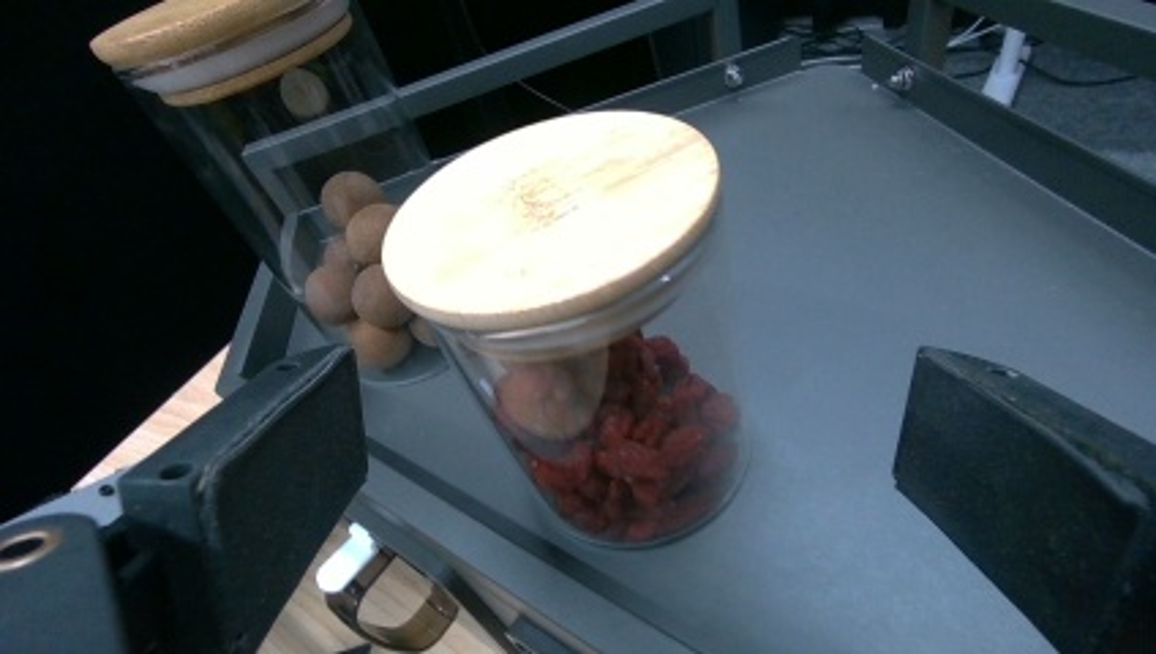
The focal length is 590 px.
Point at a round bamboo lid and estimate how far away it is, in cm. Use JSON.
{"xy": [563, 211], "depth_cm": 10.9}
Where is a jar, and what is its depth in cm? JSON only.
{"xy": [543, 252], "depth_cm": 10.1}
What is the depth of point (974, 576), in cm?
12.5
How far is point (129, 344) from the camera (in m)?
0.76
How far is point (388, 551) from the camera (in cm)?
19.3
